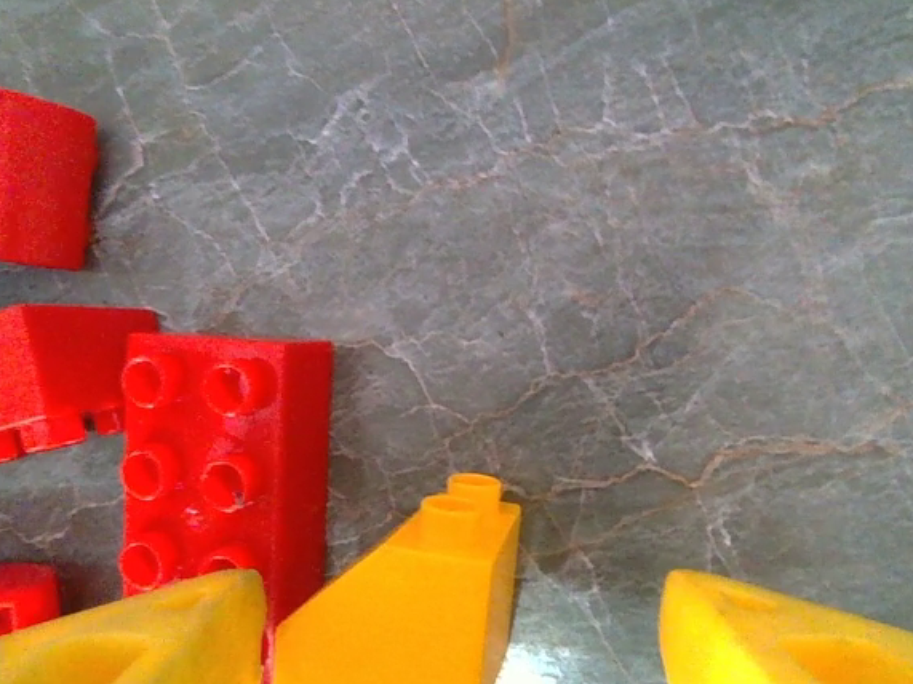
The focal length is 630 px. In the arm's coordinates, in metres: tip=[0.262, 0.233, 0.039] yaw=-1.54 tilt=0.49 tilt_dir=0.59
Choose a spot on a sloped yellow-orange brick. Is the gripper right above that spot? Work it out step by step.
Sloped yellow-orange brick: at (400, 627)
Spot straight below the gripper: (464, 600)
Error right in the image ≈ -0.008 m
Error up in the image ≈ -0.002 m
Image right, in the arm's axes = (cos(yaw), sin(yaw)) = (cos(-1.54), sin(-1.54)) = (0.031, -1.000)
Image up, in the arm's axes = (-sin(yaw), cos(yaw)) = (1.000, 0.031)
Move = error right × image right + error up × image up = -0.008 × (0.031, -1.000) + (-0.002) × (1.000, 0.031) = (-0.002, 0.008) m
New position = tip + move = (0.262, 0.233) + (-0.002, 0.008) = (0.260, 0.241) m
Distance to move = √((-0.002)² + 0.008²) = 0.008 m
Lined up (within 0.02 m)? 0.008 < 0.02, so yes
